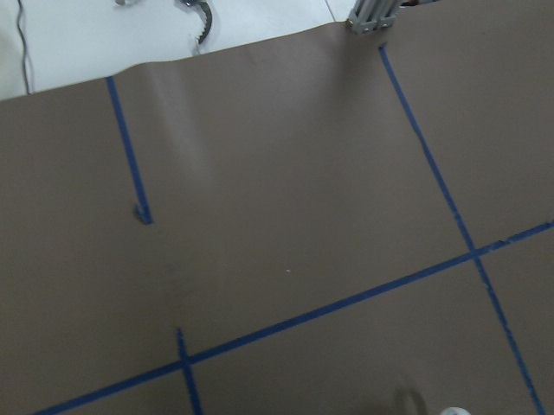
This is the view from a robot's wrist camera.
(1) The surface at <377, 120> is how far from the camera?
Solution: 21.8 inches
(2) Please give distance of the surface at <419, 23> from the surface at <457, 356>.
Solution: 18.5 inches
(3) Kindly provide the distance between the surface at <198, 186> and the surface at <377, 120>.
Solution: 10.2 inches
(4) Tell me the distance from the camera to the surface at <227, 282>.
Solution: 18.8 inches
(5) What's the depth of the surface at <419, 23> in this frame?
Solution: 23.4 inches
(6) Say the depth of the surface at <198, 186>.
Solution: 19.6 inches
